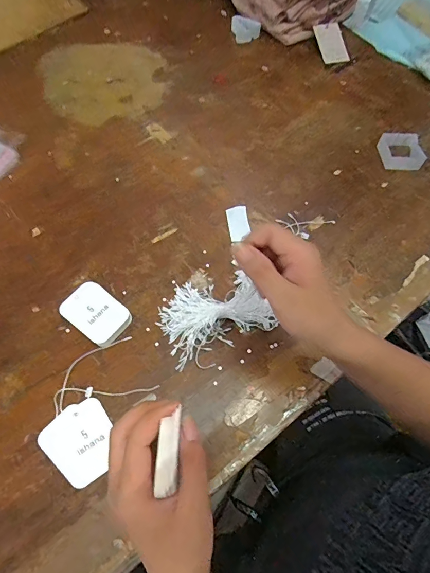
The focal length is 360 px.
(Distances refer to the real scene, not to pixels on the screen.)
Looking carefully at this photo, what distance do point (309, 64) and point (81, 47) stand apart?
1.330 ft

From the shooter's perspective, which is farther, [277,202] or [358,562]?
[277,202]

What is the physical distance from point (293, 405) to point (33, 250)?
0.365 meters

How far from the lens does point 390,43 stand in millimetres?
683

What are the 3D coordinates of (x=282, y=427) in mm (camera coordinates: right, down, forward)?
(69, 146, 374)

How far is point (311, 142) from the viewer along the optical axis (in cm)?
56.9

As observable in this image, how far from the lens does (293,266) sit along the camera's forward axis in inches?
11.44

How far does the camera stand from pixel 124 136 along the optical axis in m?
0.551

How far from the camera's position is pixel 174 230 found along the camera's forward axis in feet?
1.564

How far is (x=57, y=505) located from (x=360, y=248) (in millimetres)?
448

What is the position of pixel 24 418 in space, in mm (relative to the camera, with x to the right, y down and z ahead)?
(-194, 134, 368)

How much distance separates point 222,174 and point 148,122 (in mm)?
156

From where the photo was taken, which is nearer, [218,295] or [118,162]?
[218,295]

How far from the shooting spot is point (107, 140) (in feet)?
1.787

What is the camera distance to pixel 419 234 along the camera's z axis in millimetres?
494

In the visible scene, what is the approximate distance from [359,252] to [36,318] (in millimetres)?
410

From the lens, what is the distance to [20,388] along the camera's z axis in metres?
0.380

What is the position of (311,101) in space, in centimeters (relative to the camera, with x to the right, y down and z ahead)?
(16.2, -31.1, 60.6)

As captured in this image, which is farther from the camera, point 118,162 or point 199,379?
point 118,162

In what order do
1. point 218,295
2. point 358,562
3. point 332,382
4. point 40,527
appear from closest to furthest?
point 358,562
point 40,527
point 332,382
point 218,295

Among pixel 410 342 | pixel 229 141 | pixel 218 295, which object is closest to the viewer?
pixel 218 295

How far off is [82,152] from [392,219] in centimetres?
45.6

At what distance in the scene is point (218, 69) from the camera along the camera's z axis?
0.624m
